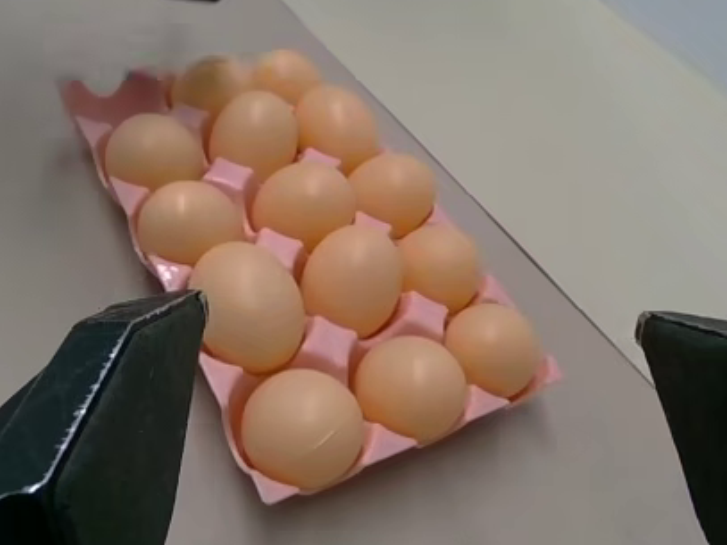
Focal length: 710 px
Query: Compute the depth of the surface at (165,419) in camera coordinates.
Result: About 0.083 metres
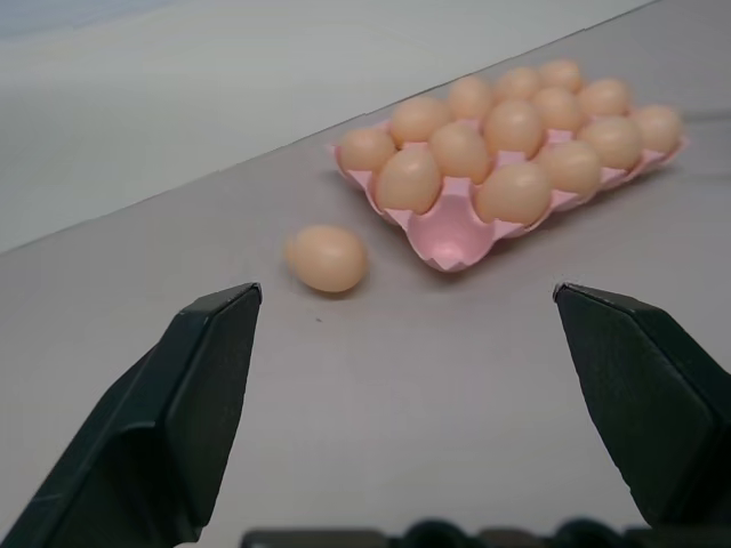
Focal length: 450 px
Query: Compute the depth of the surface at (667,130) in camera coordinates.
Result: About 0.306 metres
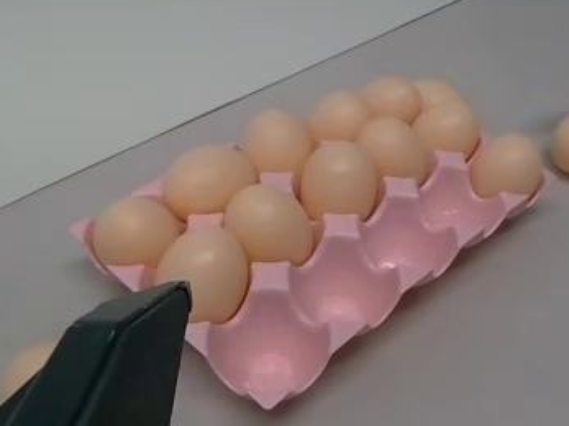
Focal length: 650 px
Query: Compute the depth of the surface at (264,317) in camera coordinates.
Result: About 0.268 metres
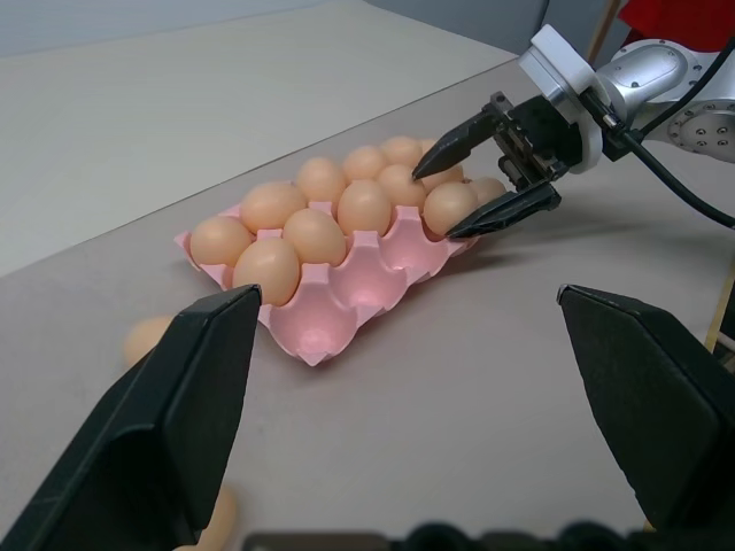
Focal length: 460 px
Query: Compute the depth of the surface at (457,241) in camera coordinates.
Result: About 0.318 metres
